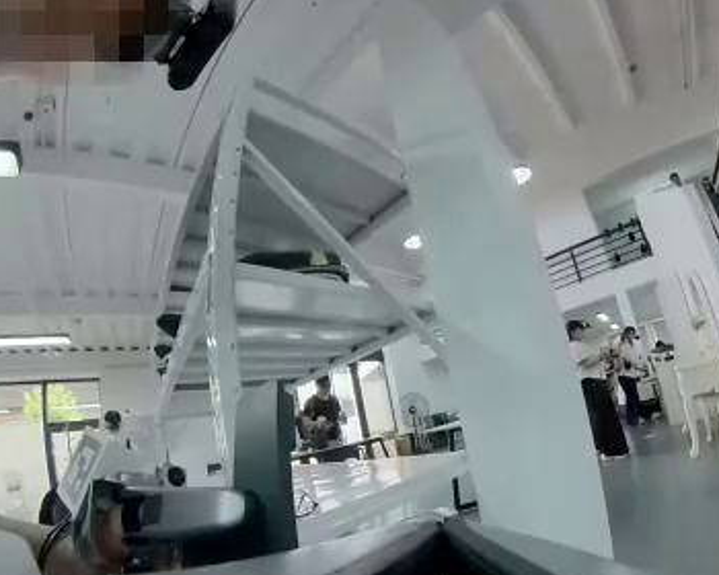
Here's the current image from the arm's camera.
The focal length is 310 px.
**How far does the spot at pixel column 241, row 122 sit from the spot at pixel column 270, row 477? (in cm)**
approx. 63.2 cm

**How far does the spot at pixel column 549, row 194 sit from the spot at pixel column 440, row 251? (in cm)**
approx. 581.6 cm

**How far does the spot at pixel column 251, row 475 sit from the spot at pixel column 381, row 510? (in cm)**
approx. 39.0 cm

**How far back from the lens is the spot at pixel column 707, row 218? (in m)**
approx. 1.338 m

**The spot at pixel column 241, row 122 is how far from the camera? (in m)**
approx. 0.604 m

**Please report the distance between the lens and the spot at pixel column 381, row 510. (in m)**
approx. 0.456 m

